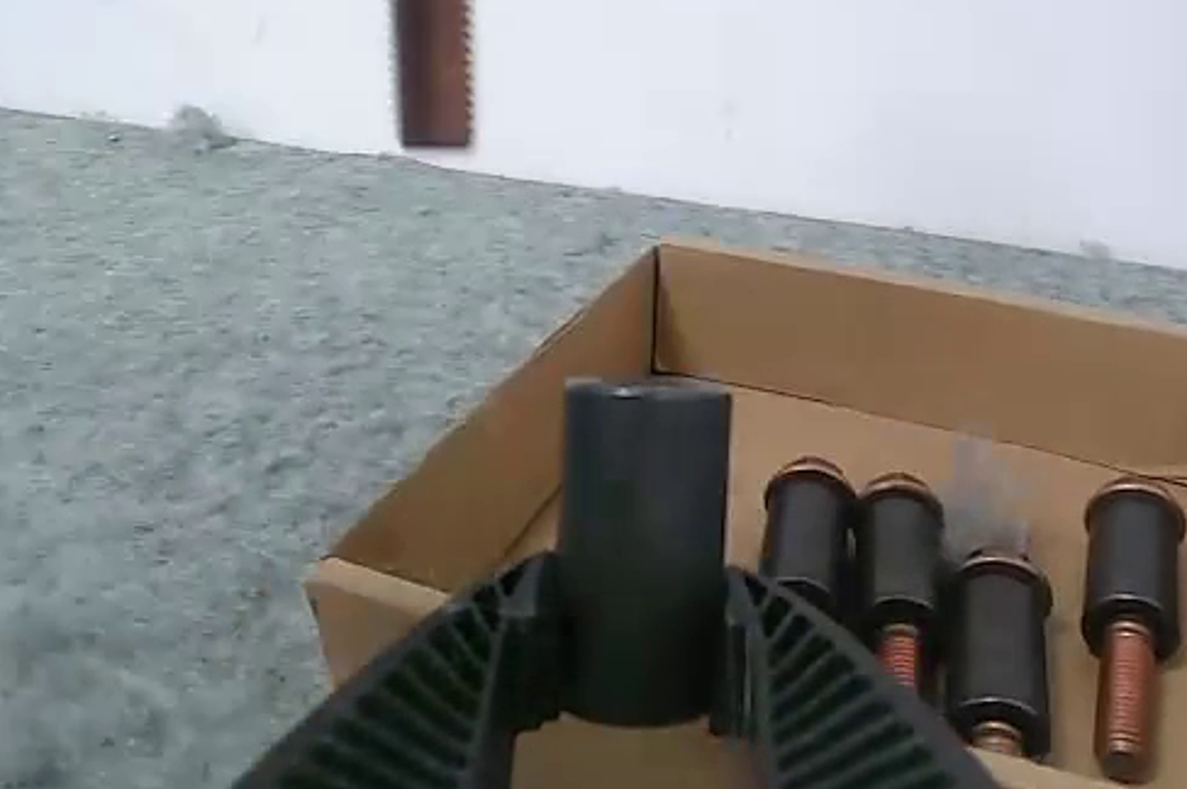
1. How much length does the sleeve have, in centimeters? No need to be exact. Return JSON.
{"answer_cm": 4}
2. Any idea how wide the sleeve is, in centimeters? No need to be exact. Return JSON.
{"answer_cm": 2}
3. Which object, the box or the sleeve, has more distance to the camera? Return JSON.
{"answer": "box"}
